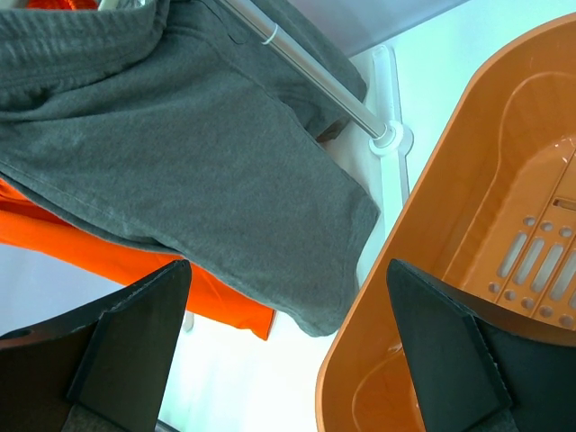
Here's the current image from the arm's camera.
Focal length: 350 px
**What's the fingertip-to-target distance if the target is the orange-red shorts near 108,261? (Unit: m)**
Distance is 0.343 metres.

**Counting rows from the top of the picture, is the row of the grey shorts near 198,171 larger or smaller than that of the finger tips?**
The row number is smaller for the grey shorts near 198,171.

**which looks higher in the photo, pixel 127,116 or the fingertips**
Pixel 127,116 is higher in the photo.

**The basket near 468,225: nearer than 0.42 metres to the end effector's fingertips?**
Yes.

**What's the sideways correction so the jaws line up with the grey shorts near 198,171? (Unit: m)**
Looks like 0.088 metres to the left.

